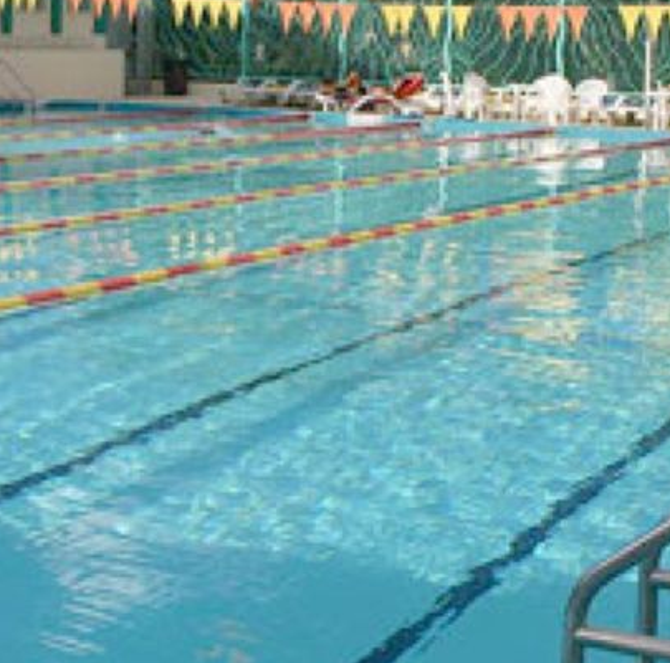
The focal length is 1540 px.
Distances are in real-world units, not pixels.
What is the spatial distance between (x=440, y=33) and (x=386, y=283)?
15.4m

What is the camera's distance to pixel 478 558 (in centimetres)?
462

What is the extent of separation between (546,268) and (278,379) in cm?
335

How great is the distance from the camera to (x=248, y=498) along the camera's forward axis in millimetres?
5062

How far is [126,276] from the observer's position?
865 cm

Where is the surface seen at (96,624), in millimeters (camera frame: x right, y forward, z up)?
(-616, 4016, -755)

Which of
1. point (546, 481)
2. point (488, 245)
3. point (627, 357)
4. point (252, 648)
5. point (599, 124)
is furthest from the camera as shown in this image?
point (599, 124)

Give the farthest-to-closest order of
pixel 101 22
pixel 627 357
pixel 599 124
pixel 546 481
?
pixel 101 22
pixel 599 124
pixel 627 357
pixel 546 481

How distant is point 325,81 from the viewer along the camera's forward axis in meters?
23.3

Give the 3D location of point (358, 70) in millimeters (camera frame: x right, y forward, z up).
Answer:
(372, 24269, 4134)

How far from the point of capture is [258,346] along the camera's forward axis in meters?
7.19

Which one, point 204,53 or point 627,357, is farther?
point 204,53

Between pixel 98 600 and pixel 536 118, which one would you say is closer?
pixel 98 600

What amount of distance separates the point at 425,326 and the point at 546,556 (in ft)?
10.4

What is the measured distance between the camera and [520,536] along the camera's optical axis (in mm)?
4802

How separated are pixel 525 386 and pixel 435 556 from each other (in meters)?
2.09

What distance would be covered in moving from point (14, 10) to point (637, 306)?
1713 cm

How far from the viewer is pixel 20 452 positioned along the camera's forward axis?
550cm

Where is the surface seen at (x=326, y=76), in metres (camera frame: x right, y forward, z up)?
(-0.13, 24.58, 4.08)

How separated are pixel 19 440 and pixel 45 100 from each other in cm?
1901

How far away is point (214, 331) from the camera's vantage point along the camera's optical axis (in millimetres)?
7480

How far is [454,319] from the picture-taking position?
7.90 metres

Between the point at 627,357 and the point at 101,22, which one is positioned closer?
the point at 627,357
